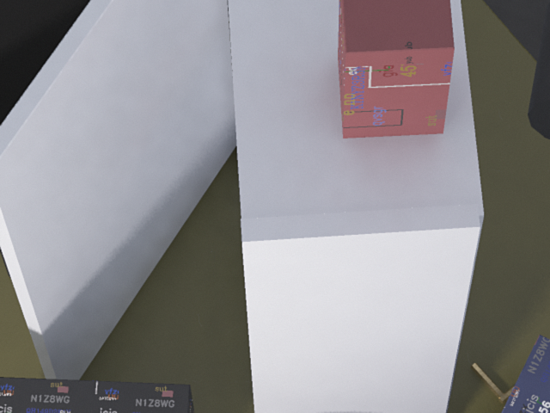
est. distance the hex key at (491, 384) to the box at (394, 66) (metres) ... 0.61
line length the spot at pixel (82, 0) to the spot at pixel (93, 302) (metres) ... 0.47
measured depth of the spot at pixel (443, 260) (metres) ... 1.53
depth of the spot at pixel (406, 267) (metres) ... 1.54
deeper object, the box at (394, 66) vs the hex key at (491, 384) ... hex key
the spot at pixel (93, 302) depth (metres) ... 1.89
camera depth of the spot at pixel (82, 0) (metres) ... 2.26
